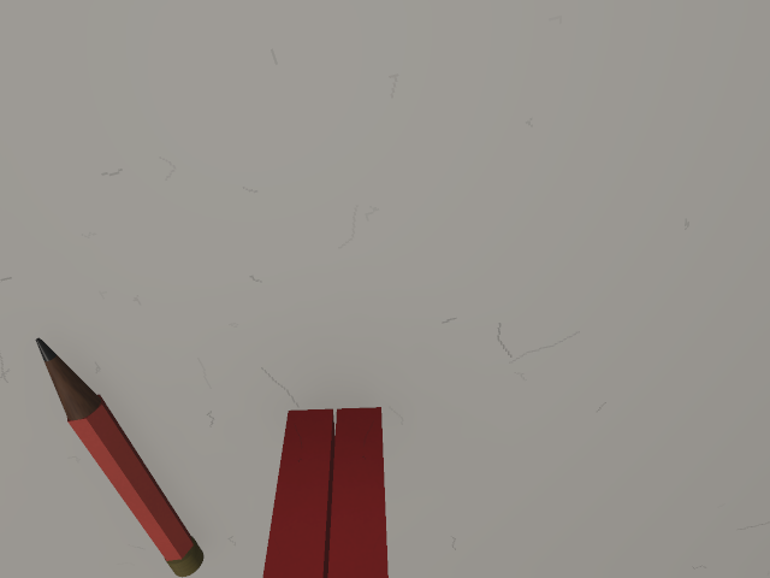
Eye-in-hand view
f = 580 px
1. Point (58, 483): how far in front of the fingers, along the direction the hand points?
0.6 cm
2. What advance is still needed to bring the fingertips level with point (96, 567)?
0.6 cm
3. How far would my fingertips travel in a straight line to get to the pencil at (123, 466)?
5.4 cm
